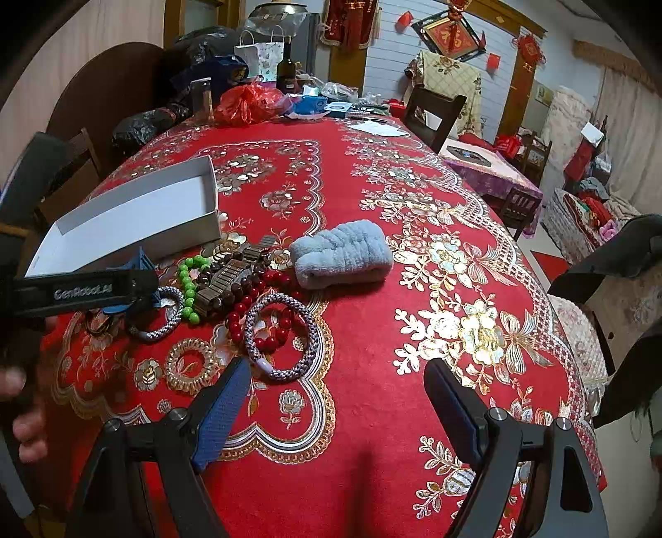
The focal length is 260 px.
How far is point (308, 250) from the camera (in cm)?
20.4
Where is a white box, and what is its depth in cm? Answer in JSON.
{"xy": [164, 212], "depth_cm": 28.7}
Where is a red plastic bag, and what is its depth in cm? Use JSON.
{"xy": [249, 103], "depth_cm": 57.2}
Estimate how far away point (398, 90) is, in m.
2.047
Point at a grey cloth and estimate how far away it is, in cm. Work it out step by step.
Location: (352, 253)
Opposite edges: (293, 265), (388, 246)
Apparent size = sqrt((388 - 293)^2 + (265 - 246)^2) = 97 px
Actual size: about 7.9 cm
Depth = focal length * actual size / apparent size = 260 * 7.9 / 97 = 21.2 cm
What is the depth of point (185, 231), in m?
0.222
